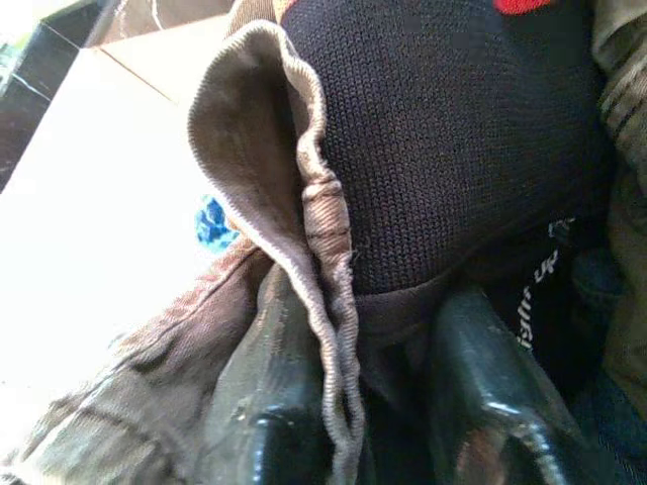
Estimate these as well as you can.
In this image, the depth of the point at column 367, row 114 is roughly sixty-nine millimetres.
In this image, the depth of the point at column 351, row 274 is roughly sixty-five millimetres.
In this image, the depth of the point at column 229, row 292 is roughly eighty-one millimetres.
In this image, the depth of the point at column 581, row 52 is roughly eighty-seven millimetres.
In this image, the depth of the point at column 616, row 126 is roughly eighty-six millimetres.
In this image, the depth of the point at column 216, row 130 is roughly sixty-five millimetres.
